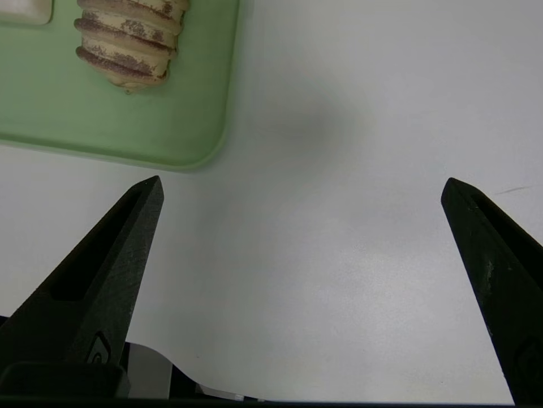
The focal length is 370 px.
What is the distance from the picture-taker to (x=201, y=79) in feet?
0.85

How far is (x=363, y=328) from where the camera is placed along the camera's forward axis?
0.27 metres

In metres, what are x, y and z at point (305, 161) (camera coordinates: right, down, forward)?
(0.024, -0.030, 0.260)

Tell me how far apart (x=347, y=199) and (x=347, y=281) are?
60 millimetres

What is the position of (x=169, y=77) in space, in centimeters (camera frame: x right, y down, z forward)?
(-7.2, -9.0, 26.0)

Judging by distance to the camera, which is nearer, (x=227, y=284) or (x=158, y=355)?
(x=227, y=284)

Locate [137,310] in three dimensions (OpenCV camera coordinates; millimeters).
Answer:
(-105, 83, 286)

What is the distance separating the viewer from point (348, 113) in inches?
9.98

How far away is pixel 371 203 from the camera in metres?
0.26

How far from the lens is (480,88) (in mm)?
244

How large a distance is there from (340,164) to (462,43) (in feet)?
0.36

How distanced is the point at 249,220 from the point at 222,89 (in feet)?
0.31

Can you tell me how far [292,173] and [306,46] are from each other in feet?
0.28

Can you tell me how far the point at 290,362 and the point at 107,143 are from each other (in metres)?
0.21

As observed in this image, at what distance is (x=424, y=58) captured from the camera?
24.5 centimetres

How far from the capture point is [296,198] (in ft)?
0.87

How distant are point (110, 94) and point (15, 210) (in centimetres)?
12.1

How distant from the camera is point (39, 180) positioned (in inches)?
11.08

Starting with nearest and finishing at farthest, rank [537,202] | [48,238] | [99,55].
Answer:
[99,55]
[537,202]
[48,238]

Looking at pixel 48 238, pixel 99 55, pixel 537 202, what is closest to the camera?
pixel 99 55

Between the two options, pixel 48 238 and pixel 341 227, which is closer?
pixel 341 227

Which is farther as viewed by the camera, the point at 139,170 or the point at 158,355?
the point at 158,355

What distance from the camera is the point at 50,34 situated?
26.5 centimetres
